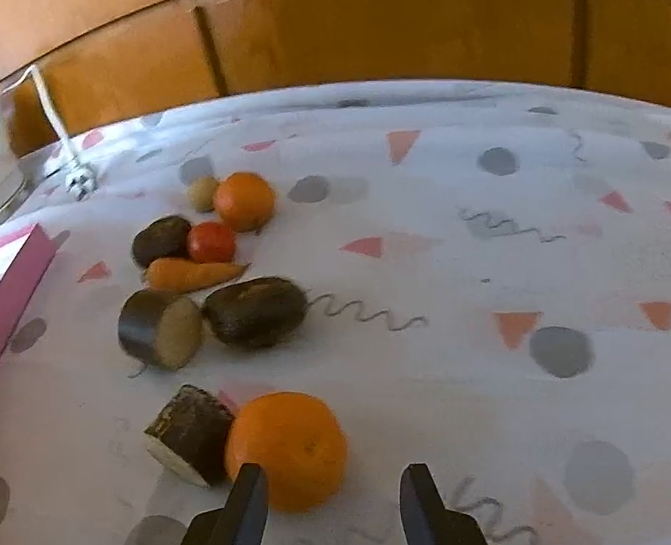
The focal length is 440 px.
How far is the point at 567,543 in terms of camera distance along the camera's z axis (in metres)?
0.11

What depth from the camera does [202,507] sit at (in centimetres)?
14.2

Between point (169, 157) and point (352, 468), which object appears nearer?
point (352, 468)

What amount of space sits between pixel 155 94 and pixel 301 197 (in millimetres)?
304

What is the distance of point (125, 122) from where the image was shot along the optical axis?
1.521ft

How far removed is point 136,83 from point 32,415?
1.395ft

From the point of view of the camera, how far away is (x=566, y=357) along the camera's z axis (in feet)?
0.58

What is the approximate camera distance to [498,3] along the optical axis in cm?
36.8

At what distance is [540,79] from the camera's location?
40.8cm

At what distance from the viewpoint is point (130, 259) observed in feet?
0.93

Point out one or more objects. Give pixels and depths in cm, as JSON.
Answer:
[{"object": "cut dark cylinder", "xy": [159, 328], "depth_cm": 18.3}, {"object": "carrot", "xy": [192, 274], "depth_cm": 24.3}, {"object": "dark oval fruit", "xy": [256, 312], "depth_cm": 19.2}, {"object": "cut brown chunk", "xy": [192, 443], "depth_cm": 13.6}, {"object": "tomato", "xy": [211, 241], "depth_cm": 25.6}, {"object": "dark round fruit", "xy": [161, 240], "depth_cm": 26.1}]

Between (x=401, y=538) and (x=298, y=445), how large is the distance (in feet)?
0.16

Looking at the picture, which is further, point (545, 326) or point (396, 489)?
point (545, 326)

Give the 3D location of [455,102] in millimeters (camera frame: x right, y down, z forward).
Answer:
(118, -175, 413)

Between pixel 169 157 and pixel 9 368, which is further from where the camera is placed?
pixel 169 157

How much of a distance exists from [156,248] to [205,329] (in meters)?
0.07

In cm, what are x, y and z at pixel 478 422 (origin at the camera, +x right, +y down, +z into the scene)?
(5.6, 5.6, 15.8)

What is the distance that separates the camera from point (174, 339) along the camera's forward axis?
191 mm
